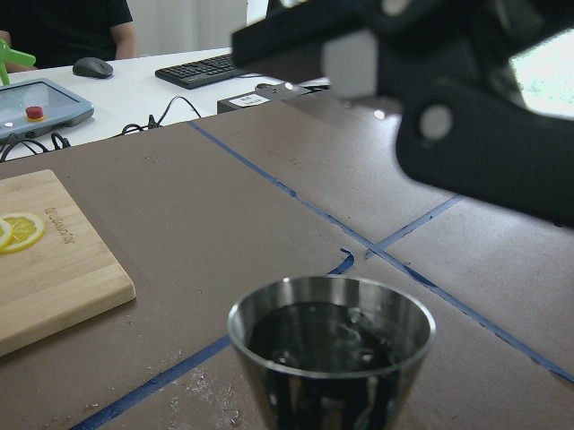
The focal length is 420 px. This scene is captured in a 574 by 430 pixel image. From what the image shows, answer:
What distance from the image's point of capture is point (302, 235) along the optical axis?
0.470 metres

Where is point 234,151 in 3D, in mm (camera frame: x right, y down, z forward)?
(-79, -97, 619)

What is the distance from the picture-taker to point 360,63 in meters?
0.074

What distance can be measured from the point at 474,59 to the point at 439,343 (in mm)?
345

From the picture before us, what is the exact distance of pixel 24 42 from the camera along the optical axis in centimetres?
136.0

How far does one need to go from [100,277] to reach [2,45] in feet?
2.736

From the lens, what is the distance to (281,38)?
83 millimetres

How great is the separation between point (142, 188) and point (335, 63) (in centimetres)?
47.7

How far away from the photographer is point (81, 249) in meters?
0.390

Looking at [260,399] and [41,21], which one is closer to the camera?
[260,399]

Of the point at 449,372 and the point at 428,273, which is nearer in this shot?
the point at 449,372

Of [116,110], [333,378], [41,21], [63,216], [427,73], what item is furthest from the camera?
[41,21]

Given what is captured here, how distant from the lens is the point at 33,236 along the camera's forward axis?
39.3 centimetres

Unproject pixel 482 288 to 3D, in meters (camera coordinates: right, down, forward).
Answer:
(0.199, 0.073, 0.427)

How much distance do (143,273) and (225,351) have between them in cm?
12.0

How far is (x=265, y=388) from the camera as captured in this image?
0.335 ft

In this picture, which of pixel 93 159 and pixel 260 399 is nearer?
pixel 260 399

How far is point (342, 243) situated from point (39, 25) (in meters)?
1.406

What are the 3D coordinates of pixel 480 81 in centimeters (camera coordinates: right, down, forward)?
(2.9, -2.1, 6.3)

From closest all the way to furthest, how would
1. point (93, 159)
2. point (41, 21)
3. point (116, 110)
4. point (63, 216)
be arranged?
point (63, 216) → point (93, 159) → point (116, 110) → point (41, 21)

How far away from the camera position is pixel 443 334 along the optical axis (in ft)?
1.218

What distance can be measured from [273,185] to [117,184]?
0.197 metres

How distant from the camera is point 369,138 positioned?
0.707m
